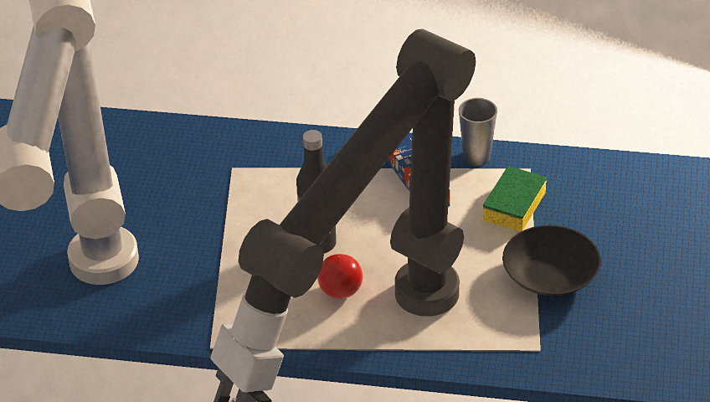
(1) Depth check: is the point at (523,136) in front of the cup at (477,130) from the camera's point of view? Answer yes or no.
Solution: No.
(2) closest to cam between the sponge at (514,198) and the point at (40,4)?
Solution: The point at (40,4).
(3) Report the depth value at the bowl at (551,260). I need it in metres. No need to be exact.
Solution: 3.0 m.
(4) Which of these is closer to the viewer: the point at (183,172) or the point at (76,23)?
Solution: The point at (76,23).
